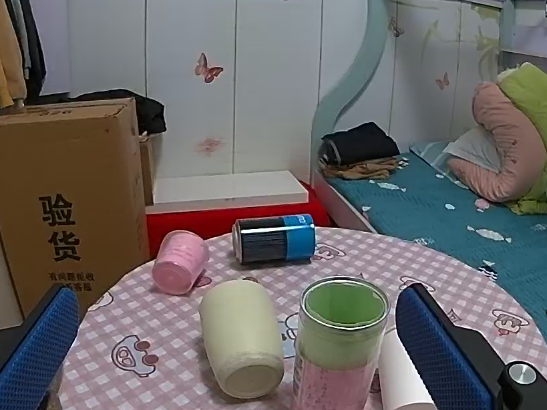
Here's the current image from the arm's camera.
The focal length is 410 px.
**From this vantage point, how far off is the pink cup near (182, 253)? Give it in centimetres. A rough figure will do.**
52

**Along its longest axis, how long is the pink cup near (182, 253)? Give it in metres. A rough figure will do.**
0.09

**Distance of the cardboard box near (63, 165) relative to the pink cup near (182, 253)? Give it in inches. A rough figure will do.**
28

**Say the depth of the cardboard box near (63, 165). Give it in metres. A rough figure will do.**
1.09

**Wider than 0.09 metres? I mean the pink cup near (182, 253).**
No.

